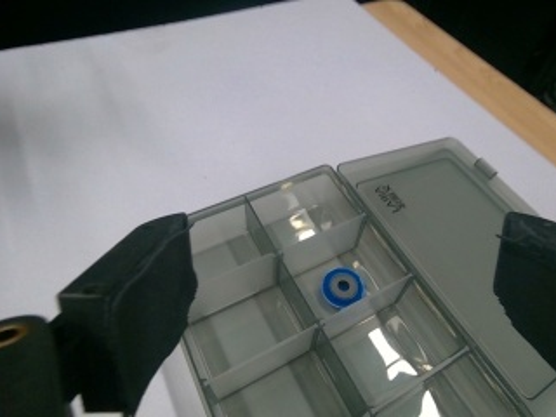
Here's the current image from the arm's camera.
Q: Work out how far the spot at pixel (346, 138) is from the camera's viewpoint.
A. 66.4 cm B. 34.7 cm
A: B. 34.7 cm
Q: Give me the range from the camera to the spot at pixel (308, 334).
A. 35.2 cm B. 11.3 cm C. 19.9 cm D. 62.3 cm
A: C. 19.9 cm
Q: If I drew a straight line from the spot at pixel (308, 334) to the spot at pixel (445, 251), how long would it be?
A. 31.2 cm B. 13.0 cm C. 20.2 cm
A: B. 13.0 cm
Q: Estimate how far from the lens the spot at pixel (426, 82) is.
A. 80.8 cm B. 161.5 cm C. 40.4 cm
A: C. 40.4 cm
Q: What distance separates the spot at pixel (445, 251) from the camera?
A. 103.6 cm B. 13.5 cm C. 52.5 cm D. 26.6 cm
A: D. 26.6 cm
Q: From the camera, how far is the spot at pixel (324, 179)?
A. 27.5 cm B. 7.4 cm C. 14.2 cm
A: A. 27.5 cm
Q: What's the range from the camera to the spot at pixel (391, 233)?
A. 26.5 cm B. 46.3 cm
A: A. 26.5 cm
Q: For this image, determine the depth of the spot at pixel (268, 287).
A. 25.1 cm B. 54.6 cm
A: A. 25.1 cm
